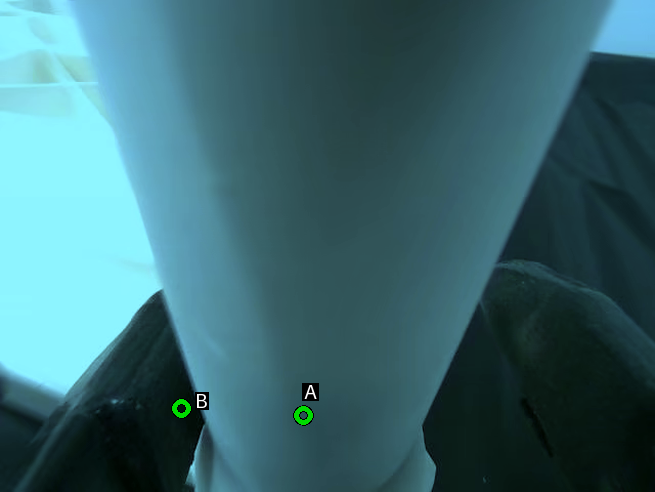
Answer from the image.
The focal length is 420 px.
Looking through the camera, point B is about 6.2 cm away.
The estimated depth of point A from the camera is 5.8 cm.
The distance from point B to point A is 1.9 cm.
